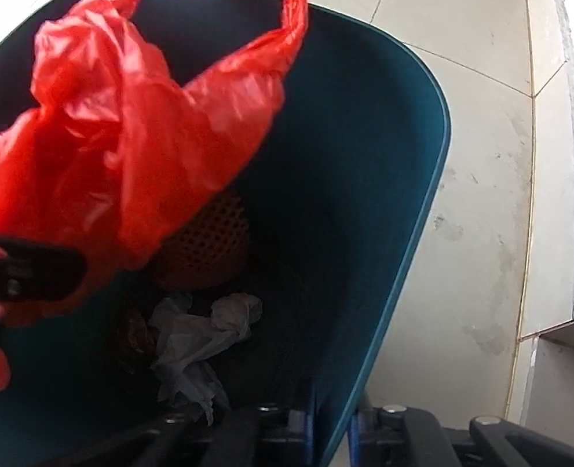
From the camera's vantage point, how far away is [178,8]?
0.197 metres

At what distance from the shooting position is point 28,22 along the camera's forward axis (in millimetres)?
165

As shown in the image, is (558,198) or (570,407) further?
(558,198)

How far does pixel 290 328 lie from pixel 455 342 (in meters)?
0.178

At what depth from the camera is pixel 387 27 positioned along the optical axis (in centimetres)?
60.9

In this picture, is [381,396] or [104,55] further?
[381,396]

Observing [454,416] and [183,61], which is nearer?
[183,61]

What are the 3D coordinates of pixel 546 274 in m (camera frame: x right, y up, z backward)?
(0.285, -0.039, -0.415)

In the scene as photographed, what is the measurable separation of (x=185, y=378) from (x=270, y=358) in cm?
8.1

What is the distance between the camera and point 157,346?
37.0 cm

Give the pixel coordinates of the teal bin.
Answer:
(387, 217)

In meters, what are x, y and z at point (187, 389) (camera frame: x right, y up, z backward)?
(-0.091, -0.135, -0.360)

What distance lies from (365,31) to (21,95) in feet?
0.552

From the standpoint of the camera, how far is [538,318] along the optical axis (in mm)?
400

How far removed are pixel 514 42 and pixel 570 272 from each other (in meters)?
0.482

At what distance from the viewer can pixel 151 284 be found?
38.9cm

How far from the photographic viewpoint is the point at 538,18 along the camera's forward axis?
24.64 inches

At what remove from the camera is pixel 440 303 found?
438 mm
